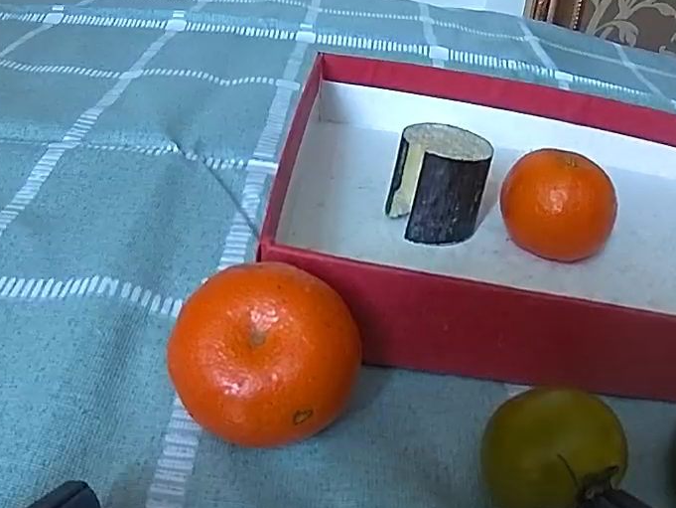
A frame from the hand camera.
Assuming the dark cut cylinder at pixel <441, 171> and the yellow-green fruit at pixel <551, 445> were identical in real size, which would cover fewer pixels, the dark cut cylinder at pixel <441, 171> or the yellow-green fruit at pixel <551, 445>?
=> The dark cut cylinder.
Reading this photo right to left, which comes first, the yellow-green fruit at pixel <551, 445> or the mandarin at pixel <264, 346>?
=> The yellow-green fruit.
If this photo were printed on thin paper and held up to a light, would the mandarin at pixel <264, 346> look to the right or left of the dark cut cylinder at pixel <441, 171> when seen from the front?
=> Left.
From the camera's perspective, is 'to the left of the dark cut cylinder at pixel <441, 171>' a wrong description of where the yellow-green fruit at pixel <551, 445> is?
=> Yes.
